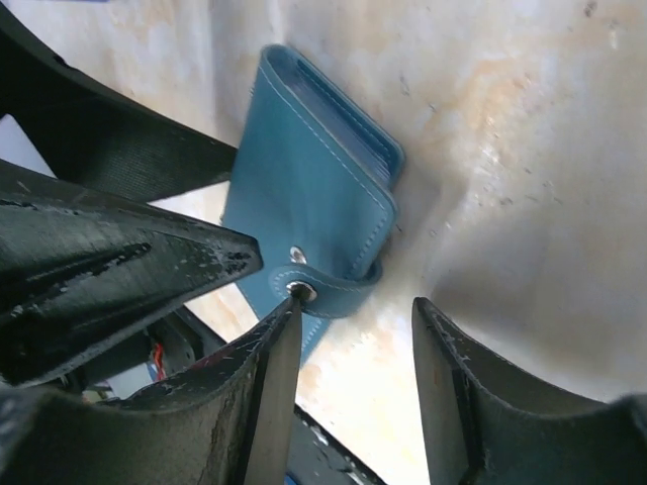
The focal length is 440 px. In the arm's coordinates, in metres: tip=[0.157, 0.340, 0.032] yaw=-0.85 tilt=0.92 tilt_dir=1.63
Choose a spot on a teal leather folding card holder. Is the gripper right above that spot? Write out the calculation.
Teal leather folding card holder: pixel (319, 161)
Where the gripper would land: (357, 305)
Error right in the image ≈ -0.016 m
Error up in the image ≈ 0.047 m
Image right, in the arm's axes = (cos(yaw), sin(yaw)) = (cos(-0.85), sin(-0.85)) = (0.660, -0.751)
Image up, in the arm's axes = (-sin(yaw), cos(yaw)) = (0.751, 0.660)
Move = error right · image right + error up · image up = -0.016 · (0.660, -0.751) + 0.047 · (0.751, 0.660) = (0.025, 0.043) m
Target = tip + move = (0.157, 0.340) + (0.025, 0.043) = (0.182, 0.383) m
Length of the move = √(0.025² + 0.043²) = 0.050 m
Lined up (within 0.02 m)? 0.050 ≥ 0.02, so no
